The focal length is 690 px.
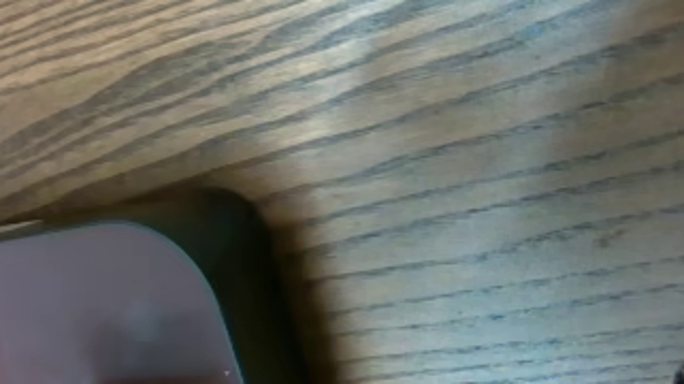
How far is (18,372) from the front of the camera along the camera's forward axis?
10.29 inches

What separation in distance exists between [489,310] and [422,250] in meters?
0.02

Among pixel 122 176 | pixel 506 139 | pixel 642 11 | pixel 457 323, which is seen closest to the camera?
pixel 642 11

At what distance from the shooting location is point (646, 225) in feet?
0.55

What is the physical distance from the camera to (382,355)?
0.21 metres

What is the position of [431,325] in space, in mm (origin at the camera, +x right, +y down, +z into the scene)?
(25, 37, 198)

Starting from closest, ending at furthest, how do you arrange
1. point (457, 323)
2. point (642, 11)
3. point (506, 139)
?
1. point (642, 11)
2. point (506, 139)
3. point (457, 323)

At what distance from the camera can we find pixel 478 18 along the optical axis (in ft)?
0.54

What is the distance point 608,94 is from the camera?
0.527ft

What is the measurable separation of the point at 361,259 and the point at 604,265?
0.06 m

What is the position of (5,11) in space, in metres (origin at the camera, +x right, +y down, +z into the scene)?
(-0.106, -0.057, 0.212)

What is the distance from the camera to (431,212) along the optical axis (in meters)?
0.19

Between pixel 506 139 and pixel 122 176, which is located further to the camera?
pixel 122 176

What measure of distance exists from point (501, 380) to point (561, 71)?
0.09 m

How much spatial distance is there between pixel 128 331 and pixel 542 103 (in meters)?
0.15

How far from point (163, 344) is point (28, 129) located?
83mm

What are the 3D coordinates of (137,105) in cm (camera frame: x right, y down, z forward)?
(-6.2, -2.6, 20.7)

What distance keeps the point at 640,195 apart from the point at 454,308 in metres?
0.06

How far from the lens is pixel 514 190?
0.579 ft

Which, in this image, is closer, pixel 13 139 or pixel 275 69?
pixel 275 69

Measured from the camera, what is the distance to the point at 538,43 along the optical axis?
0.531ft

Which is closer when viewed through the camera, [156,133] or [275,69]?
[275,69]

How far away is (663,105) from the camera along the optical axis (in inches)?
6.20
